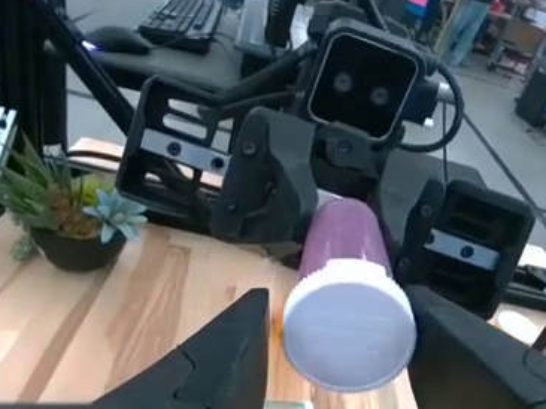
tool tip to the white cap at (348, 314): 15 mm
